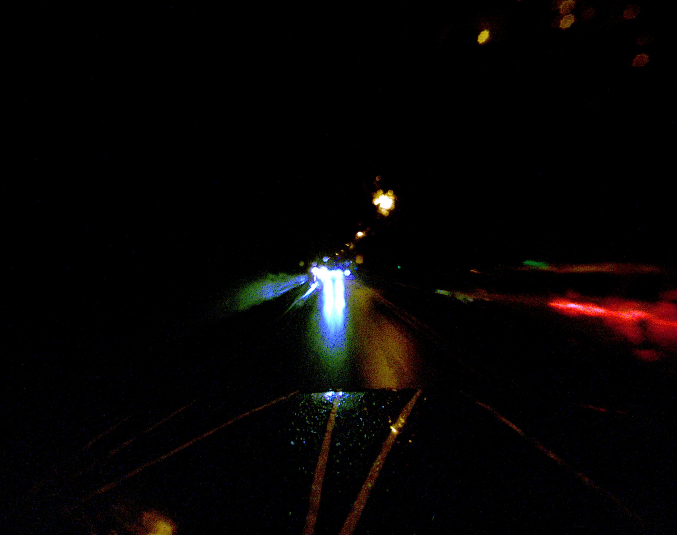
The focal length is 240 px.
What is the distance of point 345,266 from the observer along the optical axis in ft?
192

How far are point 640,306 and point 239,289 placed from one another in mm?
8127

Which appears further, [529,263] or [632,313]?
[529,263]

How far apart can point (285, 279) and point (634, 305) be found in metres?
13.7

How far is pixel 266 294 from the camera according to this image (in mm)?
10056

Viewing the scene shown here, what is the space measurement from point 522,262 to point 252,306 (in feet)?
34.2

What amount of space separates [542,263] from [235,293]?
10.5 meters

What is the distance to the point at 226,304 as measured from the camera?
6.47 m

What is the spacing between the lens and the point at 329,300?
11.9 meters

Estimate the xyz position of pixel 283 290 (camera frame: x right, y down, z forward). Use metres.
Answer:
(-3.18, 1.14, 13.41)

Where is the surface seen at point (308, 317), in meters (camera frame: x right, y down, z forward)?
(-1.07, 1.61, 8.11)

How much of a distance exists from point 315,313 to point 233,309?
2.83 meters

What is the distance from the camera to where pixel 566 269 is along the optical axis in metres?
7.54

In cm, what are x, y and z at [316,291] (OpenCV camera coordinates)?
(-163, 151, 1703)

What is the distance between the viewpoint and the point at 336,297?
1315 cm

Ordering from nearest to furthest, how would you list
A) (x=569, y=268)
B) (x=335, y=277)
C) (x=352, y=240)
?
(x=569, y=268) → (x=352, y=240) → (x=335, y=277)

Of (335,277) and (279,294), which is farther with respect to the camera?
(335,277)

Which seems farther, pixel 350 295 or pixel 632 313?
pixel 350 295

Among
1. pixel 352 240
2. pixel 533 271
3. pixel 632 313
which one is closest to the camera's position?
pixel 632 313

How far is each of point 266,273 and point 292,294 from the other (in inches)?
133

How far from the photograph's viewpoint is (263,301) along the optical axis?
9.56 metres

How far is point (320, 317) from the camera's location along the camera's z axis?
26.1 feet

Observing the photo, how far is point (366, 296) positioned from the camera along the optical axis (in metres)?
13.5
